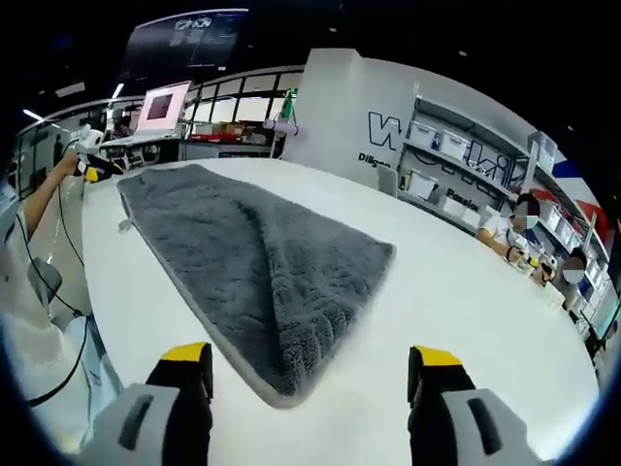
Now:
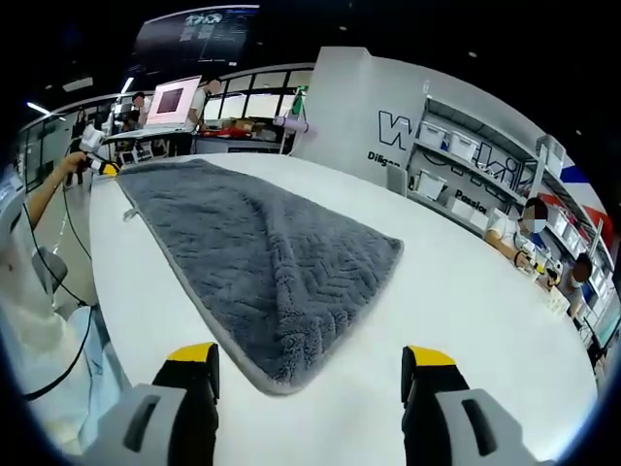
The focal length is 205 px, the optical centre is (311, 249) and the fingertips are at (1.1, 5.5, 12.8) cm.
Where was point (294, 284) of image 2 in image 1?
[288, 294]
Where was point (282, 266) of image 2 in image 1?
[277, 276]
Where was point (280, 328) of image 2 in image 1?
[279, 342]
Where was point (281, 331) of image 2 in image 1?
[280, 345]
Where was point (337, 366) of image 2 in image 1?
[337, 374]
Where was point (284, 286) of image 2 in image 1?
[278, 298]
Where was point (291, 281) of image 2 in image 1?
[285, 291]
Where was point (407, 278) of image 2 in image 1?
[399, 281]
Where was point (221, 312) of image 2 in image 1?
[228, 327]
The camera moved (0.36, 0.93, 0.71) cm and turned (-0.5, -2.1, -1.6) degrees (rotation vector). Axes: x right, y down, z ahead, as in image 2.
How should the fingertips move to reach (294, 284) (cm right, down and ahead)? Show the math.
Match in image 1: (288, 294)
Lens distortion: small
Without the rotation = (288, 294) rotated by (0.5, 2.1, 1.6) degrees = (294, 291)
Parallax in y = 291 - 284 = 7 px, too small to triangulate
Depth ~ 19.2 cm
Right of the camera = (x - centre x) * depth / focal length = (294 - 311) * 19.2 / 205 = -1.6 cm
Down from the camera = (y - centre y) * depth / focal length = (284 - 249) * 19.2 / 205 = 3.3 cm
Offset = (right, down, depth) - fingertips = (-1.6, 3.3, 19.2) - (1.1, 5.5, 12.8) = (-2.7, -2.2, 6.4) cm
Would the fingertips close on that exact spot? no
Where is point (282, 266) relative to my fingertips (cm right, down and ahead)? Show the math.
Match in image 1: (277, 276)
Lens distortion: small
Without the rotation = (277, 276) rotated by (0.5, 2.1, 1.6) degrees = (284, 273)
Parallax in y = 273 - 266 = 7 px, too small to triangulate
Depth ~ 21.2 cm
Right of the camera = (x - centre x) * depth / focal length = (282 - 311) * 21.2 / 205 = -3.0 cm
Down from the camera = (y - centre y) * depth / focal length = (266 - 249) * 21.2 / 205 = 1.8 cm
Offset = (right, down, depth) - fingertips = (-3.0, 1.8, 21.2) - (1.1, 5.5, 12.8) = (-4.1, -3.7, 8.4) cm
Would the fingertips close on that exact spot? no
